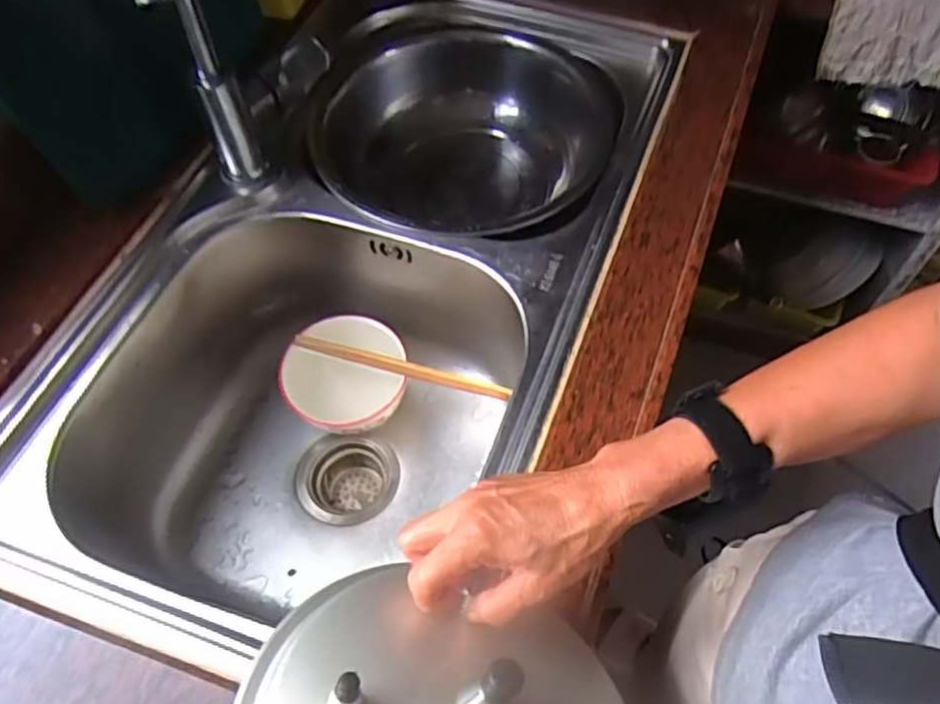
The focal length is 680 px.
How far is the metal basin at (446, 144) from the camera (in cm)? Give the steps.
Endpoints: (307, 123), (621, 123)
Actual size ~ 35.7 cm
Size in pixels = 621 - 307 = 314 px
Depth = focal length * actual size / size in pixels = 680 * 35.7 / 314 = 77.3 cm
